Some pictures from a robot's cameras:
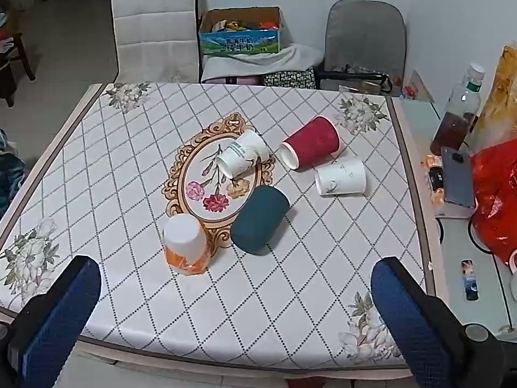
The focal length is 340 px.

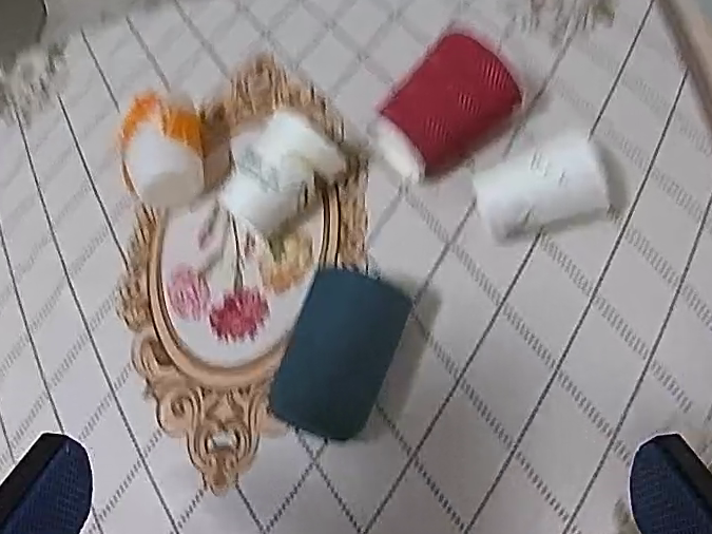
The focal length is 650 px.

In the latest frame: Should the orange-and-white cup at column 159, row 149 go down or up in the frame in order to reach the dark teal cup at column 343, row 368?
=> Down
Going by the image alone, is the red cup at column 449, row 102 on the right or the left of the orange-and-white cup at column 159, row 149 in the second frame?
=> Right
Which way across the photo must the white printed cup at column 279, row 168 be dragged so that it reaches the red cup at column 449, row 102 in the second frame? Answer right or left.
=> Right
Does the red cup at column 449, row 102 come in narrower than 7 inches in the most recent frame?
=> Yes
